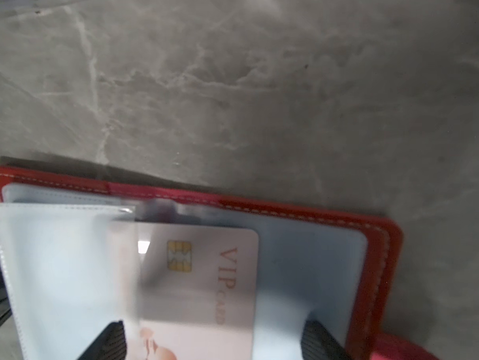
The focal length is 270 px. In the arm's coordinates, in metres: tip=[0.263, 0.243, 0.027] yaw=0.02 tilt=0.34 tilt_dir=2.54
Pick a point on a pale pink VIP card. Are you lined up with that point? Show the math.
Pale pink VIP card: at (195, 297)
Where the gripper would land: (213, 319)
Gap right in the image ≈ -0.007 m
Gap up in the image ≈ 0.008 m
Image right, in the arm's axes = (cos(yaw), sin(yaw)) = (cos(0.02), sin(0.02)) = (1.000, 0.020)
Image up, in the arm's axes = (-sin(yaw), cos(yaw)) = (-0.020, 1.000)
Move = gap right × image right + gap up × image up = -0.007 × (1.000, 0.020) + 0.008 × (-0.020, 1.000) = (-0.007, 0.008) m
New position = tip + move = (0.263, 0.243) + (-0.007, 0.008) = (0.256, 0.251) m
Length of the move = √((-0.007)² + 0.008²) = 0.011 m
Lined up (within 0.02 m)? 0.011 < 0.02, so yes
